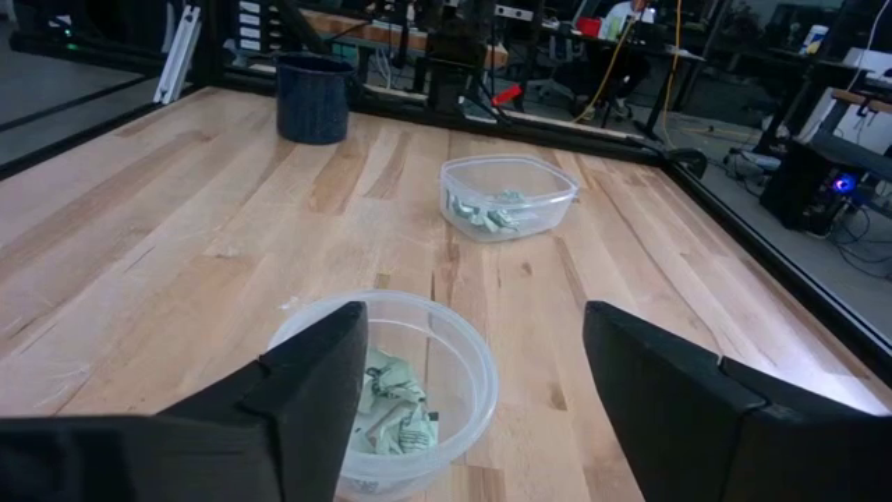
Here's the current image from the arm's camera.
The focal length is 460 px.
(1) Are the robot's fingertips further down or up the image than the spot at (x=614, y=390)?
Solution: up
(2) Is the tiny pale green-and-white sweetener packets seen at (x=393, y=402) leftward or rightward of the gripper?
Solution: left
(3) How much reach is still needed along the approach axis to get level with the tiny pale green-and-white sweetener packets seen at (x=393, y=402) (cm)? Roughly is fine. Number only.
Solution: 10
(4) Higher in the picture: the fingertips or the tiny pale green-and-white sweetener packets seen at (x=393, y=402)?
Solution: the fingertips
